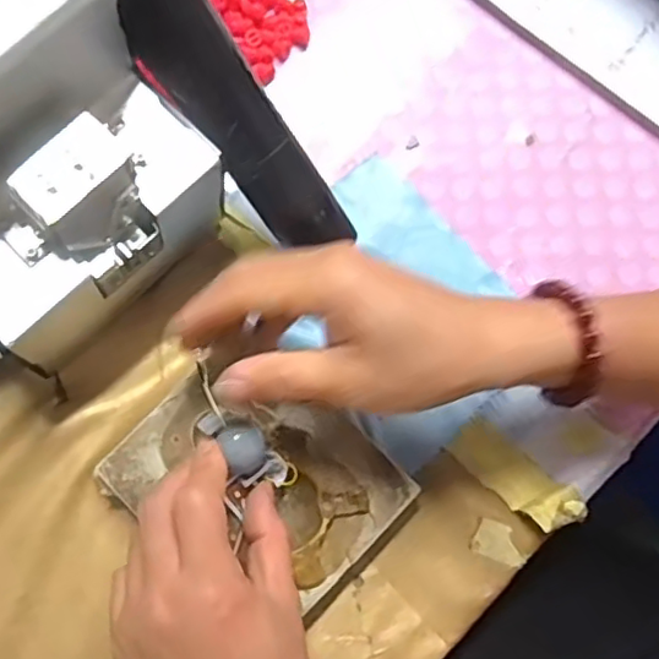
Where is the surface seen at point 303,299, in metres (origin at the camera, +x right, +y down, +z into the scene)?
(-0.011, -0.011, 0.266)

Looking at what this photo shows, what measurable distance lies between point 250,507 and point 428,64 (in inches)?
10.56

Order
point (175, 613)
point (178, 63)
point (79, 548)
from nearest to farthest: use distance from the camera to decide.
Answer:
1. point (175, 613)
2. point (178, 63)
3. point (79, 548)

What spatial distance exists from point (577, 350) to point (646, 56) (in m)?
0.239

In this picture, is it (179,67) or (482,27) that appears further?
(482,27)

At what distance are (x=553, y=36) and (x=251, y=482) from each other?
1.022ft

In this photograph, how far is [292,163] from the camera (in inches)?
13.19

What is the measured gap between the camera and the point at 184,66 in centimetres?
30.5

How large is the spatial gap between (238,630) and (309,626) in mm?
99

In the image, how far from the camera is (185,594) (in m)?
0.256

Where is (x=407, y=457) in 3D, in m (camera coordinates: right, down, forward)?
(0.037, 0.065, 0.367)

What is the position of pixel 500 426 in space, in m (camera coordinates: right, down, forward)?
(0.084, 0.050, 0.378)

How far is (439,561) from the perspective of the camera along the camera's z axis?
0.361m

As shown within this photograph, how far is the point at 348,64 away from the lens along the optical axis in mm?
418

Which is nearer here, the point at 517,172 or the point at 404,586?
the point at 404,586

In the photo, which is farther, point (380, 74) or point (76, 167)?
point (380, 74)

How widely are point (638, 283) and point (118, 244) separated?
27.4 cm

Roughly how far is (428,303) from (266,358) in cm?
6.4

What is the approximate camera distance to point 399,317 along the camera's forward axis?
0.267 m

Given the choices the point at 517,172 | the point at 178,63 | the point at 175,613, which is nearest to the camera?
the point at 175,613

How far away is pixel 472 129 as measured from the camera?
1.373 ft

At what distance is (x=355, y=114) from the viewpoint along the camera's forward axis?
16.15 inches

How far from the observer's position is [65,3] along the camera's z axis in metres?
0.245
